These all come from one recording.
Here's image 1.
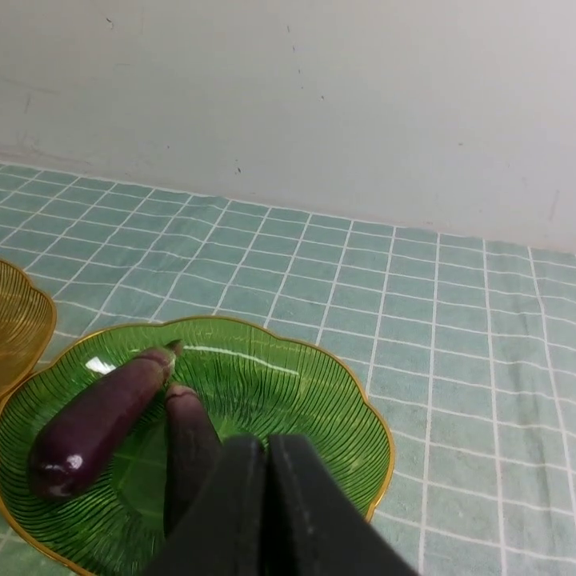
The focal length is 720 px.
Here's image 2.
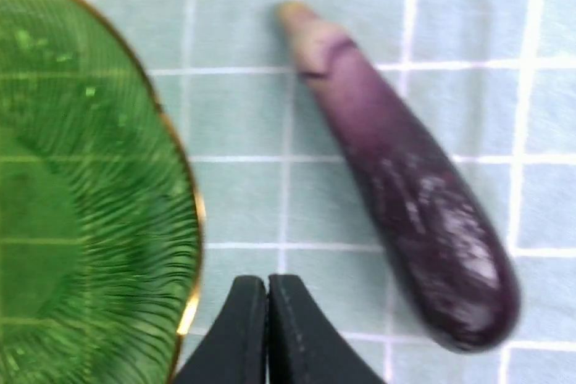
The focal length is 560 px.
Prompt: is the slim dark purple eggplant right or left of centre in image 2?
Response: right

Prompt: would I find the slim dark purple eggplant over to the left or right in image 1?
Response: left

